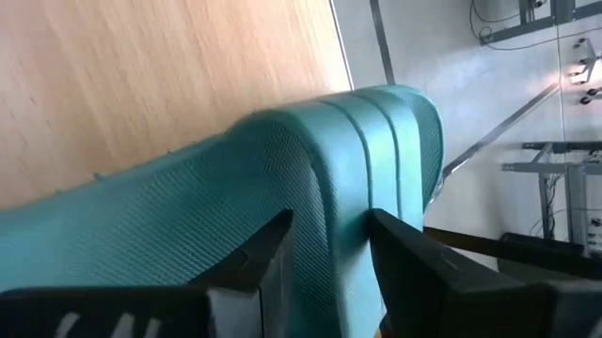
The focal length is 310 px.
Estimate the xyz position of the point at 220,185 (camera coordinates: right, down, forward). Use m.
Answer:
(-0.036, 0.006, 0.128)

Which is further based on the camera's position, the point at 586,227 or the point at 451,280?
the point at 586,227

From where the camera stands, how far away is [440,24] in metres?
2.08

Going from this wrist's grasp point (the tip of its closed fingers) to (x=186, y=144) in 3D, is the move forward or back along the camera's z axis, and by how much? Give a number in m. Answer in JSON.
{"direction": "forward", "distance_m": 0.060}

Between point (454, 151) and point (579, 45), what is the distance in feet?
9.02

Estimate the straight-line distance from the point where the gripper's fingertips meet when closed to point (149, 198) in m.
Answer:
0.08

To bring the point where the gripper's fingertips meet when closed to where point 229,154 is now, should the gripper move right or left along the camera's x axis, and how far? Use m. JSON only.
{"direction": "left", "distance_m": 0.043}

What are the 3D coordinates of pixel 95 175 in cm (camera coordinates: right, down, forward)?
(-9.9, 0.2, 14.1)

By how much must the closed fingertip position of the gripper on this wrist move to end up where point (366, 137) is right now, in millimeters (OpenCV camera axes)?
(10, -30, 1)

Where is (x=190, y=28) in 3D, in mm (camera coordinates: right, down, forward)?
(-65, -78, 167)

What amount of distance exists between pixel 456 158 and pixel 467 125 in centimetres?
31.4

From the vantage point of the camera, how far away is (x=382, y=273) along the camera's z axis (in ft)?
0.30

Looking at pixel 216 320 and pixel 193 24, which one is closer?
pixel 216 320

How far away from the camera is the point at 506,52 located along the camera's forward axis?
9.431ft

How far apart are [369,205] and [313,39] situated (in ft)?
0.52

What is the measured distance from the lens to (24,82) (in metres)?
0.12

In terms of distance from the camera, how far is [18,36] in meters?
0.12

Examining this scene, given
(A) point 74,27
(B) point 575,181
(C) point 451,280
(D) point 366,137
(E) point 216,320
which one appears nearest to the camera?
(E) point 216,320

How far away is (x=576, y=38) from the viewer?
3.49m

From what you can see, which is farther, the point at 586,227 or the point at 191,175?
the point at 586,227

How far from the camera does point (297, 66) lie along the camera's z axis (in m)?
0.22

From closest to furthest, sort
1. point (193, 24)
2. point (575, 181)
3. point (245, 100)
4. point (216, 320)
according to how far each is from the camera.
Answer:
point (216, 320) → point (193, 24) → point (245, 100) → point (575, 181)

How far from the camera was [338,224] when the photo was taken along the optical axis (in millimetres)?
103

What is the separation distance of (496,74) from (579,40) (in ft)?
5.92

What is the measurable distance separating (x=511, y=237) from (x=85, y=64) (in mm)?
3865

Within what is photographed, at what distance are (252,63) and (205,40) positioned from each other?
1.24 inches

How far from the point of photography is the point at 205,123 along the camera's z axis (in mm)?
176
